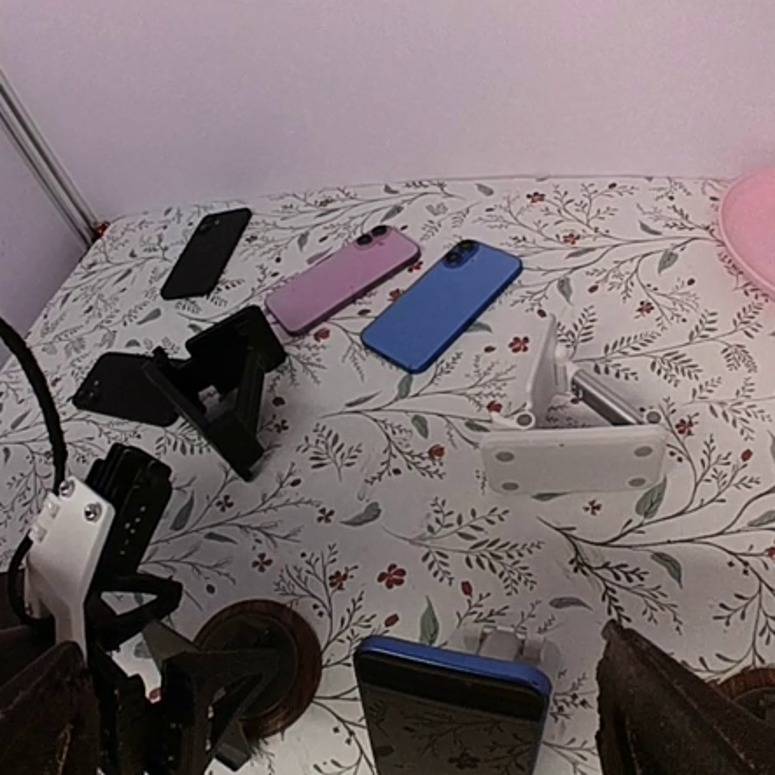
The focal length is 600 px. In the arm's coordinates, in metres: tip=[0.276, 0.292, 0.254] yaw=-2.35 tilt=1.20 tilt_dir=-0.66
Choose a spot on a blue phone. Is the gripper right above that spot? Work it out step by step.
Blue phone: at (424, 322)
Spot straight below the gripper: (463, 747)
Gap right in the image ~ -0.002 m
Gap up in the image ~ 0.328 m
Image right, in the arm's axes = (cos(yaw), sin(yaw)) = (cos(-2.35), sin(-2.35)) = (-0.703, -0.711)
Image up, in the arm's axes = (-sin(yaw), cos(yaw)) = (0.711, -0.703)
Move = gap right * image right + gap up * image up = -0.002 * (-0.703, -0.711) + 0.328 * (0.711, -0.703) = (0.235, -0.229) m
Target = tip + move = (0.276, 0.292) + (0.235, -0.229) = (0.511, 0.063) m
Distance to move = sqrt(0.235**2 + (-0.229)**2) = 0.328 m
Lined up (within 0.02 m)? 0.328 >= 0.02, so no
